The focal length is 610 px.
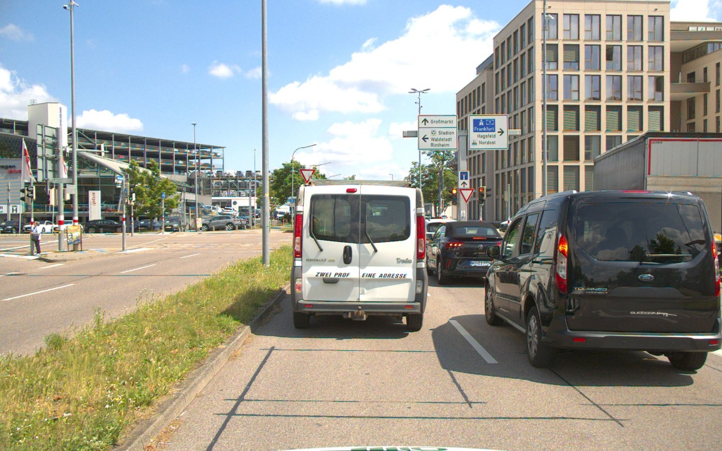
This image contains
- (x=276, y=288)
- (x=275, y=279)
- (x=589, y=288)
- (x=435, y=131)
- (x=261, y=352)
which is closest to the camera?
(x=589, y=288)

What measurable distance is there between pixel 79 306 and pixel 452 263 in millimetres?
7957

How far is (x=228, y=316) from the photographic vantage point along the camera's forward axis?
7991 mm

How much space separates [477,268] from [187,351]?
931 cm

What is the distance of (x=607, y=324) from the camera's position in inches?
230

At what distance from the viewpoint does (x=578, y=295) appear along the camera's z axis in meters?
5.92

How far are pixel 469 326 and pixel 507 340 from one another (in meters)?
0.95

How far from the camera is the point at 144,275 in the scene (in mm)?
17033

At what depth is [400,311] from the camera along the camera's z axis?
7919 millimetres

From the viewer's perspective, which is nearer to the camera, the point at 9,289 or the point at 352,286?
the point at 352,286

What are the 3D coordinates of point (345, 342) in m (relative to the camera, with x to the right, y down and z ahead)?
(-0.27, 1.45, 7.68)

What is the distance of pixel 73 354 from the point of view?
19.2 feet

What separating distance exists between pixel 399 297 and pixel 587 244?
279cm

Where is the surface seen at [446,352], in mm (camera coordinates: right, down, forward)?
(950, 1474, 7194)

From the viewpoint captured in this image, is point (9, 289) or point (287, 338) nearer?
point (287, 338)

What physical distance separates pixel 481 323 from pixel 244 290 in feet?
13.6

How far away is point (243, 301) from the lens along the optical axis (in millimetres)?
9447

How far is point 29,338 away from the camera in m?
7.91

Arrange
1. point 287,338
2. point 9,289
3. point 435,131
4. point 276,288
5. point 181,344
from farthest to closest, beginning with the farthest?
point 435,131 → point 9,289 → point 276,288 → point 287,338 → point 181,344

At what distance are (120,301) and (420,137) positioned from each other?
22.4 meters

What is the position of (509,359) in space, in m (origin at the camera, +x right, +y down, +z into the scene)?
(1.60, 1.47, 6.80)

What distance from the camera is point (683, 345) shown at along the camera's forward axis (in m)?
5.70

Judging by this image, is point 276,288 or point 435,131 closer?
point 276,288
